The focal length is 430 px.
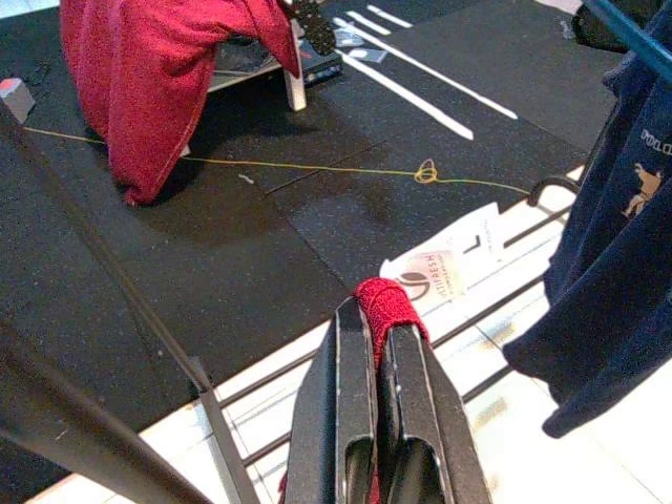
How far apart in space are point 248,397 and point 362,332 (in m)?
0.841

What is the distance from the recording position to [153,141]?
44.46 inches

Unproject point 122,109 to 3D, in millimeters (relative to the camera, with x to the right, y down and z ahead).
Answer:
(-564, -362, 1101)

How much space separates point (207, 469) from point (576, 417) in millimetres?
618

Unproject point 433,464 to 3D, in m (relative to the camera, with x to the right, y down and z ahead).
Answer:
(0.015, 0.035, 0.069)

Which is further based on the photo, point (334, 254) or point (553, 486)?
point (334, 254)

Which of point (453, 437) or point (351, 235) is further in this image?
point (351, 235)

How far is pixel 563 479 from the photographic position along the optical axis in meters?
0.767

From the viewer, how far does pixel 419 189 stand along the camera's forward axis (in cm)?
124.5

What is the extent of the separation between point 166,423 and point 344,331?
87.5cm

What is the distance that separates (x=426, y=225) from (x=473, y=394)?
0.468 meters

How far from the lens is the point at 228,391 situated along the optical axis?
0.868 meters

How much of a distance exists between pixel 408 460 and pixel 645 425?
99.9 centimetres

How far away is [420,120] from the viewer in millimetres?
1483

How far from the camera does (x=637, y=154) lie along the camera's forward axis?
429 millimetres

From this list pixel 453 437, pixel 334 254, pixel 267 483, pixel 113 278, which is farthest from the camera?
pixel 334 254

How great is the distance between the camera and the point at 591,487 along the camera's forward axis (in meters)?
0.760

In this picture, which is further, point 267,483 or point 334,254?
point 334,254

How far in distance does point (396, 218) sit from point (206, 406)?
685 mm

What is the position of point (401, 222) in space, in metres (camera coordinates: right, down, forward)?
(0.165, -0.075, 1.159)

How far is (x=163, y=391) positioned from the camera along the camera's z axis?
0.869 metres

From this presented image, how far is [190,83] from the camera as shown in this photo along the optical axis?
1061 mm

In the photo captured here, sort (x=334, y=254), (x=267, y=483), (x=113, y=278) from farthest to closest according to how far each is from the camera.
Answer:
(x=334, y=254) > (x=267, y=483) > (x=113, y=278)
